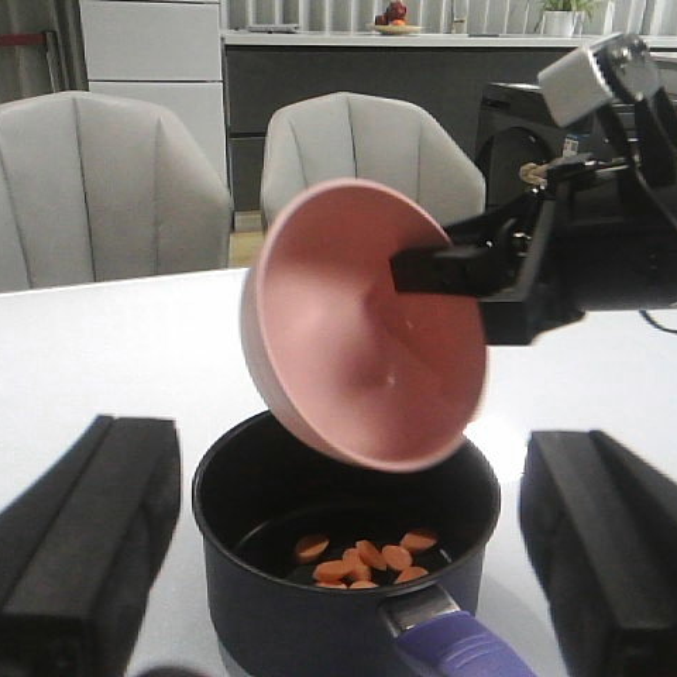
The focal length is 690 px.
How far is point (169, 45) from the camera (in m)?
2.593
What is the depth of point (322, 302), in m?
0.346
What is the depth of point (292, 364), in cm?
32.0
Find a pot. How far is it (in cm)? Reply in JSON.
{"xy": [265, 490], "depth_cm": 45.9}
